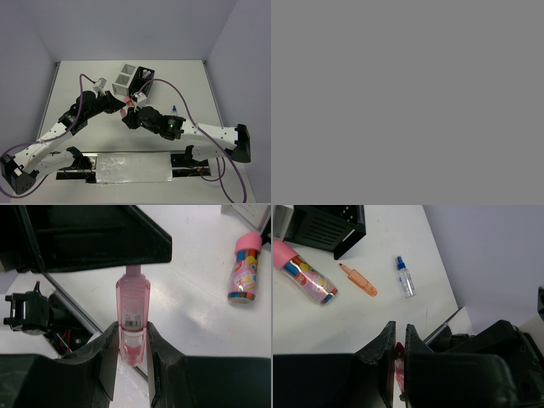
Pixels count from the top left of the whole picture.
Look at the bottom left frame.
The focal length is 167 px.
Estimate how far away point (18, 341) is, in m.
0.521
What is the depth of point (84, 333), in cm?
42.2
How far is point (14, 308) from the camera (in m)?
0.315
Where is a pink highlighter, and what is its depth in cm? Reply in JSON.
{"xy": [133, 306], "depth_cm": 13.0}
